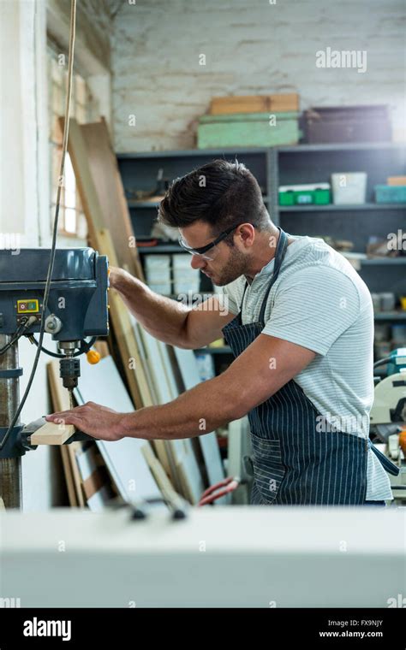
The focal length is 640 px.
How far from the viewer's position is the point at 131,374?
3551 millimetres

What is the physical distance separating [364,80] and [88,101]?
6.52 feet

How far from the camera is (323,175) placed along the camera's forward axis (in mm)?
4707

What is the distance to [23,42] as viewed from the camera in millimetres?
2725

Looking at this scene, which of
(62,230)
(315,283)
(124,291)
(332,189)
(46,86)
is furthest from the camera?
(332,189)

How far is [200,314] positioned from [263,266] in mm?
392

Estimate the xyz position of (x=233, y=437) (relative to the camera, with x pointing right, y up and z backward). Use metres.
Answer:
(0.19, -0.69, -3.95)

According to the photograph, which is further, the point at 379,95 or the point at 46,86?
the point at 379,95

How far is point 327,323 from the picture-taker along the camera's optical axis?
1416 millimetres

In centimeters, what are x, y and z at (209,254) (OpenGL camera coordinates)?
(2, 18, -166)

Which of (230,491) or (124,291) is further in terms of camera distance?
(230,491)

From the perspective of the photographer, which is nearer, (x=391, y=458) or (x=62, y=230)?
(x=391, y=458)

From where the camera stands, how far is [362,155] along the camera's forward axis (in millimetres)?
4656

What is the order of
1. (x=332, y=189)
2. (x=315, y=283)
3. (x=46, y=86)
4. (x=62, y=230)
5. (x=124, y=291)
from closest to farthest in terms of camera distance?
(x=315, y=283) → (x=124, y=291) → (x=46, y=86) → (x=62, y=230) → (x=332, y=189)

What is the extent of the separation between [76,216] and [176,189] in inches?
102

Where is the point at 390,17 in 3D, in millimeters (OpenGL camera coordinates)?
(1348, 2219, -4609)

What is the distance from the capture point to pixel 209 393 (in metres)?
1.34

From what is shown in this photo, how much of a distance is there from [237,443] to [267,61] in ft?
9.00

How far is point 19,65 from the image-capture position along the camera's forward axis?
2705mm

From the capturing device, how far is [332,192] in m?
4.43

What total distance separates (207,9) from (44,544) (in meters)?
4.87

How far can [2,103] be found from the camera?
8.95 ft

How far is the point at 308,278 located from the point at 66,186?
8.67ft
